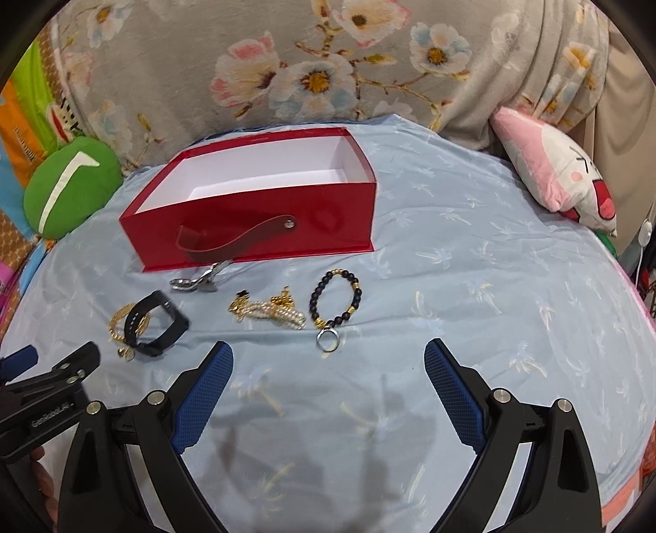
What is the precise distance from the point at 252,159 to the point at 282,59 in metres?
0.300

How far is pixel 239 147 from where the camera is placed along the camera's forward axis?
1.227ft

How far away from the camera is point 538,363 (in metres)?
0.193

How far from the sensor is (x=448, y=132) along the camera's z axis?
561 mm

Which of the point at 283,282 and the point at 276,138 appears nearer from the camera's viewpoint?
the point at 283,282

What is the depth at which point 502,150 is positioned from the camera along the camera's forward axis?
565 millimetres

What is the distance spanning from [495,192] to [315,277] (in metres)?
0.423

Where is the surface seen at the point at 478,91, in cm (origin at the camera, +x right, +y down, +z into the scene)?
(38.0, -47.0, 43.4)

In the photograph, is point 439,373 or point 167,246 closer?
point 439,373

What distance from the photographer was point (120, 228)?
1.075 ft

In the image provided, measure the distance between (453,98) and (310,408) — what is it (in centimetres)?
72.4

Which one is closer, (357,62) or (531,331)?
(531,331)

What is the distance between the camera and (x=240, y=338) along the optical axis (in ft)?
0.712

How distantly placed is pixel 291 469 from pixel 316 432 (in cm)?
3.6

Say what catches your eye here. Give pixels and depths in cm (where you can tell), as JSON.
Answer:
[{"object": "green round cushion", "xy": [70, 189]}, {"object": "black watch", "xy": [154, 328], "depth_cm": 21.6}, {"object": "silver ring", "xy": [327, 340]}, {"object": "gold chain bracelet", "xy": [119, 326]}, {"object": "open red box", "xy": [328, 217], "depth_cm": 26.6}, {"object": "silver watch", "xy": [198, 282], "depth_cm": 25.4}]

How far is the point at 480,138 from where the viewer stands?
0.558 m

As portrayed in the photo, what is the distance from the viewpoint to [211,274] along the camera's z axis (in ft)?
0.864

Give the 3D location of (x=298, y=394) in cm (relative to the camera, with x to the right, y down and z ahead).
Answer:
(-2.5, 9.5, 18.7)
